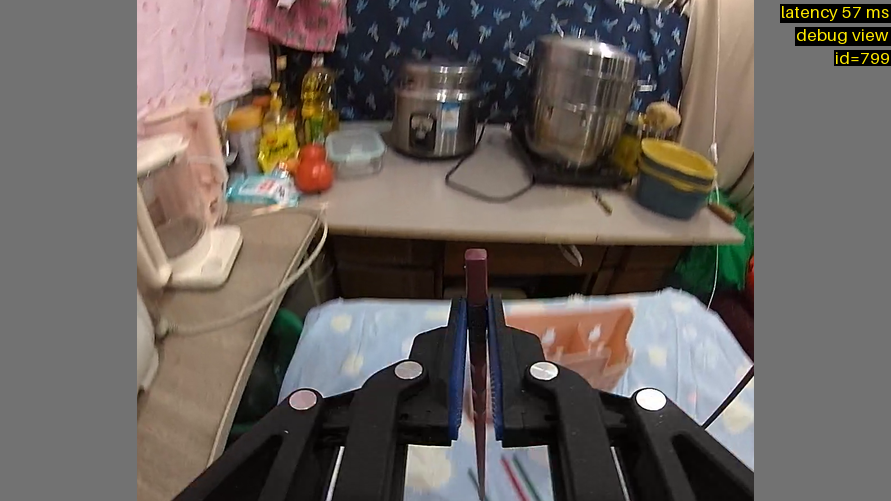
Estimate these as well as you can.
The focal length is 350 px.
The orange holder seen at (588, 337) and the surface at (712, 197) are 79.7 cm apart.
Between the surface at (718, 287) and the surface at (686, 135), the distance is 52.9 cm.
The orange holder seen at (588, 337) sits 38.5 cm from the camera.
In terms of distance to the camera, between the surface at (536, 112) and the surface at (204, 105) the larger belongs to the surface at (536, 112).
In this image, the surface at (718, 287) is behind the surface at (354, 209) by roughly 11.8 cm.
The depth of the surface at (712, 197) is 80.4 cm.
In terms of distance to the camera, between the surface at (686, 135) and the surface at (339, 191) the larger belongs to the surface at (686, 135).
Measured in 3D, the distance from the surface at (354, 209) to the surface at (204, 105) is 38.2 cm.
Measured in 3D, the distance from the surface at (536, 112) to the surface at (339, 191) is 51.8 cm.
